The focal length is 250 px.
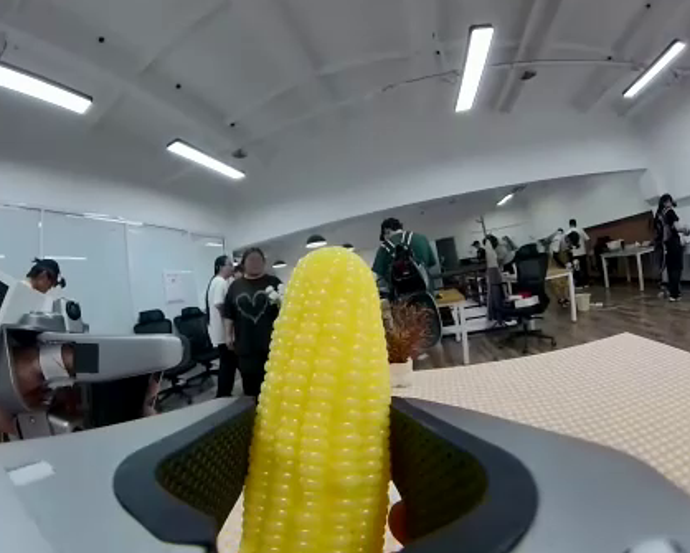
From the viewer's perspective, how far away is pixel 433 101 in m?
3.163

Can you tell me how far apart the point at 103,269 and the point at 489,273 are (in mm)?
4755

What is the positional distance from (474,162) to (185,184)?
15.209 ft

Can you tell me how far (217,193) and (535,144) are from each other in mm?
5570

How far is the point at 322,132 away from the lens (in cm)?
380.2

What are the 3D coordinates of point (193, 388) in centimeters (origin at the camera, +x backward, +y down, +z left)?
(-268.8, 145.5, 189.6)

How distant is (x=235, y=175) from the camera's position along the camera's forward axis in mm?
3026

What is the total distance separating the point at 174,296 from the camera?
305.6cm

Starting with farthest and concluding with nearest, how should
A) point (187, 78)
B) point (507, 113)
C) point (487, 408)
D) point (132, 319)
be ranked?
point (507, 113)
point (132, 319)
point (187, 78)
point (487, 408)

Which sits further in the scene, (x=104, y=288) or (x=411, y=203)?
(x=411, y=203)

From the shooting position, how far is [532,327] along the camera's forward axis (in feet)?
9.458

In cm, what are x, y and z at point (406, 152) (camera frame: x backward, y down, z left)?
(-365.7, -193.9, -100.2)

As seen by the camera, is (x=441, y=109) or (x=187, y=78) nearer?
(x=187, y=78)

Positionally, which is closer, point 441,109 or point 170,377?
point 170,377

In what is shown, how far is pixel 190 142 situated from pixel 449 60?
12.214ft

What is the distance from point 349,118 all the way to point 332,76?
0.908 meters

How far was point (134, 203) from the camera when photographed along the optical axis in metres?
2.604

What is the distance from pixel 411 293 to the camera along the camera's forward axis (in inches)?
79.96

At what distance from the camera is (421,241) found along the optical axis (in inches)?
83.30

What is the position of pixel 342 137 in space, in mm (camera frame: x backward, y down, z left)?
(-3880, -2343, 8)

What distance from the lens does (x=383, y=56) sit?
237.8 cm

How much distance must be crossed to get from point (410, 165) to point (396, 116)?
89.2 cm

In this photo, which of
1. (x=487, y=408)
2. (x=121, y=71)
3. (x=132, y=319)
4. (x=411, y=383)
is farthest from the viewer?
(x=132, y=319)
